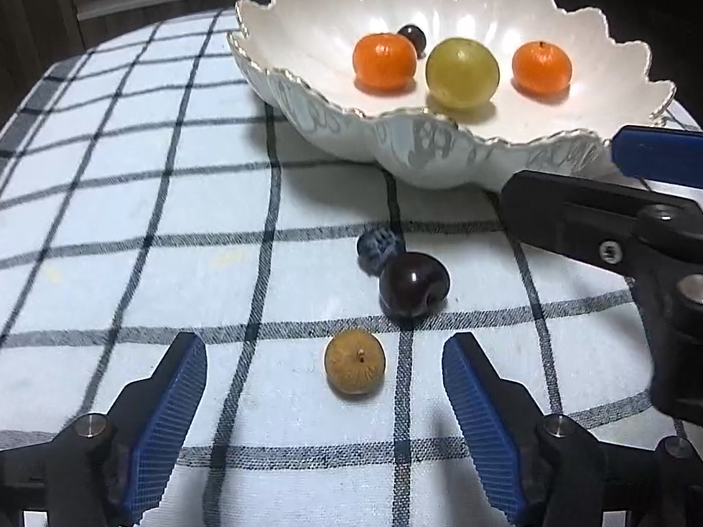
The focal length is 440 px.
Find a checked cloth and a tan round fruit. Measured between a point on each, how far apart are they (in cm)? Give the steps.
Checked cloth: pixel (157, 183), depth ≈ 23.4 cm
Tan round fruit: pixel (354, 362), depth ≈ 14.1 cm
Gap across the image ≈ 12.4 cm
Depth gap = 23.4 - 14.1 = 9.3 cm
Total distance = √(gap across the image² + depth gap²) = √(12.4² + 9.3²) = 15.5 cm
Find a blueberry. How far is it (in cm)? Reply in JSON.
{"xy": [381, 245], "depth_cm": 18.7}
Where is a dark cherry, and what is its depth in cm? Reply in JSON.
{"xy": [414, 286], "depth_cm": 16.4}
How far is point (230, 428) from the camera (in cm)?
14.2
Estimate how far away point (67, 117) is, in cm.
28.6
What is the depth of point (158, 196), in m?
0.23
